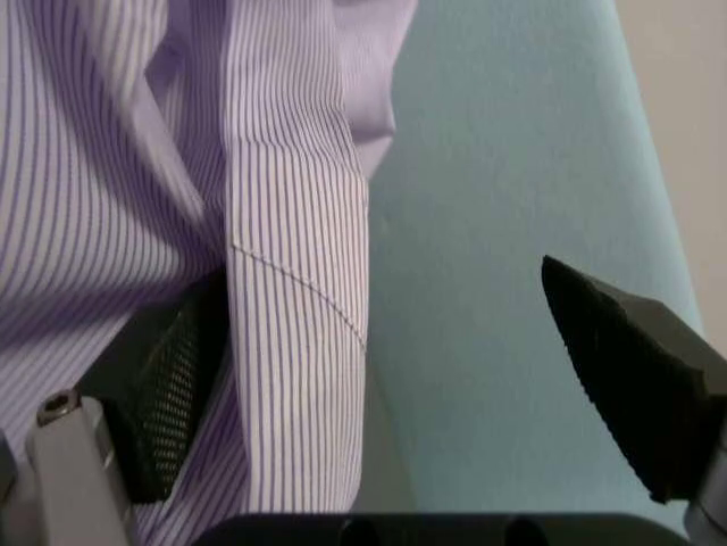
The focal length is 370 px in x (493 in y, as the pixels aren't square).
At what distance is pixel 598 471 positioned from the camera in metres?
0.42

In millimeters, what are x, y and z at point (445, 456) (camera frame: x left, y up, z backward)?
(-111, -176, -478)

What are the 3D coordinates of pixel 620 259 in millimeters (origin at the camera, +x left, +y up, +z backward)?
(-277, 13, -388)

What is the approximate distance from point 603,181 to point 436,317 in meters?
0.21

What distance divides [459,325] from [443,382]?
2.36 inches

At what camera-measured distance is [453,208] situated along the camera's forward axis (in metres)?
0.43

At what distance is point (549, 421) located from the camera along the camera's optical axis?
43.1 cm

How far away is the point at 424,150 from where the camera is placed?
43.6 cm

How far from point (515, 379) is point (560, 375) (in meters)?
0.05

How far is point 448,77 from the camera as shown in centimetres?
41.5

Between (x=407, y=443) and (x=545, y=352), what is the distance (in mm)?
196

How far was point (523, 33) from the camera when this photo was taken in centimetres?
38.3

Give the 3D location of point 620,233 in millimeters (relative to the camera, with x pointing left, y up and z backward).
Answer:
(-275, 33, -386)

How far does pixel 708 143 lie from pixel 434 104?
33.7 centimetres

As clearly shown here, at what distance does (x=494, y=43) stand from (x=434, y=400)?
32.0 centimetres

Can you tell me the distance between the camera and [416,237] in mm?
453

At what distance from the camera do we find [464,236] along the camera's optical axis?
1.423 feet

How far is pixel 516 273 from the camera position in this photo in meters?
0.42
